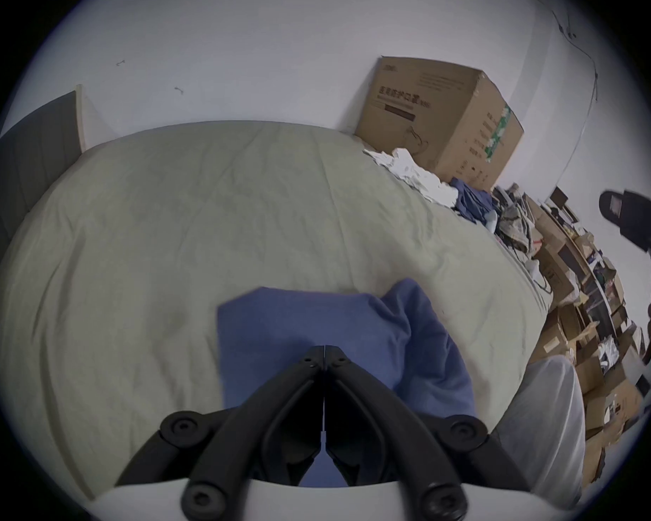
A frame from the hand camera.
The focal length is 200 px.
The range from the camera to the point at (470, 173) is 64.1 cm.
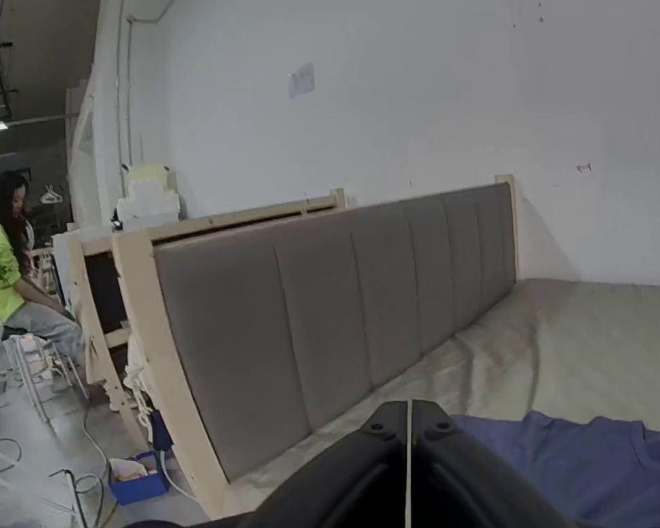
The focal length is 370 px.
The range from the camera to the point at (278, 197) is 226.6 cm.
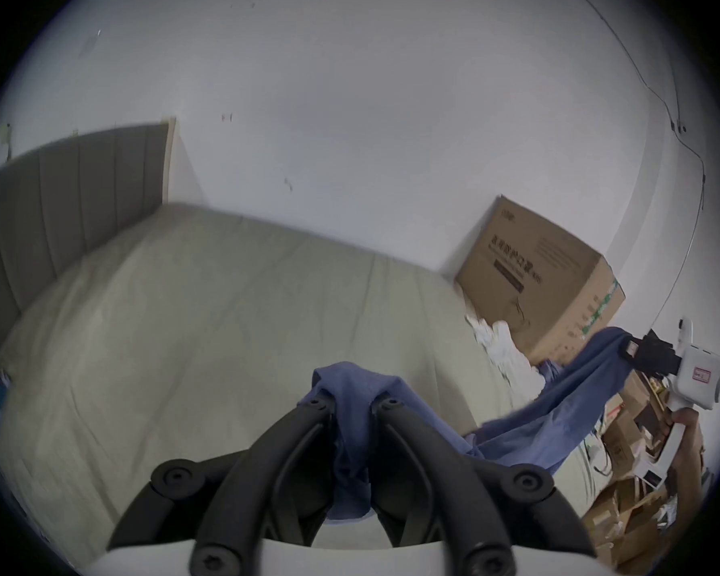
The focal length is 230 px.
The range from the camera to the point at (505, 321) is 78.7 cm.
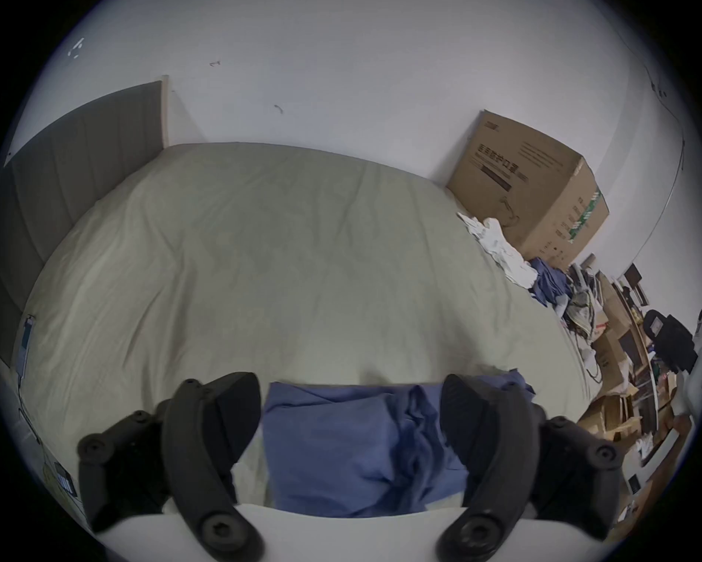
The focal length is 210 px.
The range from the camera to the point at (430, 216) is 64.4 cm.
